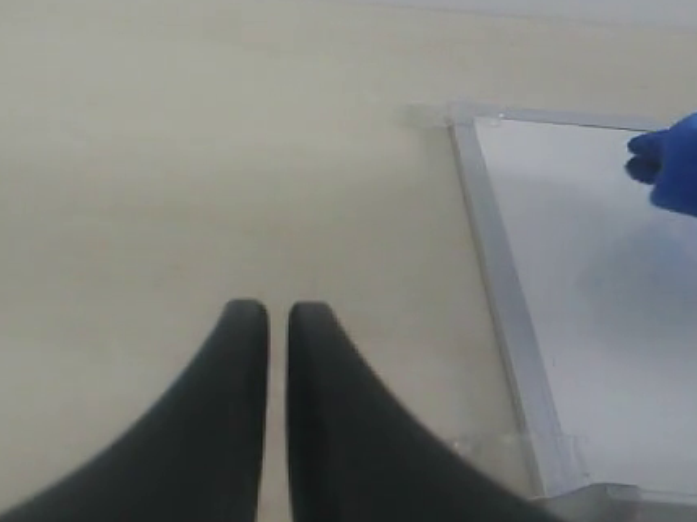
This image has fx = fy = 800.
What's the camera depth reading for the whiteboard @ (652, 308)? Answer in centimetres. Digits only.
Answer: 39.1
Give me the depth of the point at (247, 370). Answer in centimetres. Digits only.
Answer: 9.5
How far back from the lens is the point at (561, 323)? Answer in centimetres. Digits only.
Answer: 37.6
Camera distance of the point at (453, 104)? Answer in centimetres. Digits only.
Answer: 52.6
